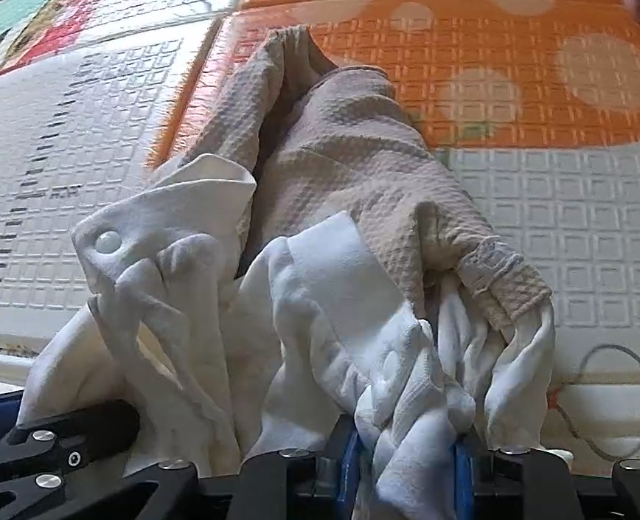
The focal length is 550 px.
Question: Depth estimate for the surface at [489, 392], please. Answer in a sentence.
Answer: That's 14.2 cm.

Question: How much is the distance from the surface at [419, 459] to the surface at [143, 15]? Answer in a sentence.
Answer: My estimate is 47.5 cm.

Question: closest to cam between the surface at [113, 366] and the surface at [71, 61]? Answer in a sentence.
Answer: That's the surface at [113, 366].

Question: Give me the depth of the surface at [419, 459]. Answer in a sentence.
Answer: I'd estimate 11.8 cm.

